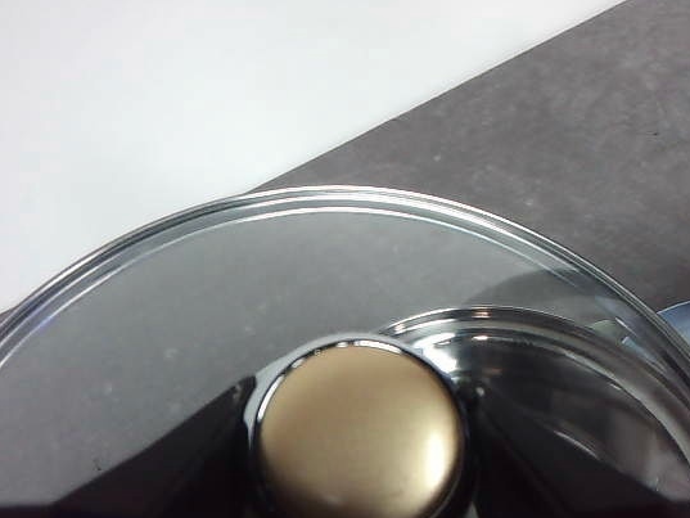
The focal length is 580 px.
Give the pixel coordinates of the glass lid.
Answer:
(194, 314)

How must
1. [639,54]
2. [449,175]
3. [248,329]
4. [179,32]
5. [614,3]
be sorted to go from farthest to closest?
[614,3] → [639,54] → [449,175] → [179,32] → [248,329]

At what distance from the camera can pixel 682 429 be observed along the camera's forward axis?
0.522 ft

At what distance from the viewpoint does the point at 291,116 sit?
2.535ft

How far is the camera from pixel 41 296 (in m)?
0.18

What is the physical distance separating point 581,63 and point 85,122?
0.69 m

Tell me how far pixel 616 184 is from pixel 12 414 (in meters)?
0.64

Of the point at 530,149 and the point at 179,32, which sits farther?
the point at 530,149

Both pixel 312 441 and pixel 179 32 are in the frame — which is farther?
pixel 179 32

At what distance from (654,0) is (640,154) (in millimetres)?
463

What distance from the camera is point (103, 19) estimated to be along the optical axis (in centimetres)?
61.1

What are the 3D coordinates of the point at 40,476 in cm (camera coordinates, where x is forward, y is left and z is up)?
(16.1, 8.4, -6.0)

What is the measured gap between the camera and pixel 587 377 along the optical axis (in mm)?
166

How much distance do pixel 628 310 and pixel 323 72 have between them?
65.6 cm

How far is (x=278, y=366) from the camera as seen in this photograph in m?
0.11

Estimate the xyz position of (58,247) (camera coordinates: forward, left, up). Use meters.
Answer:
(0.691, 0.333, 0.013)

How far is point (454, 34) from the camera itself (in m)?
0.85

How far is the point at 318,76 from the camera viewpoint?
767 millimetres
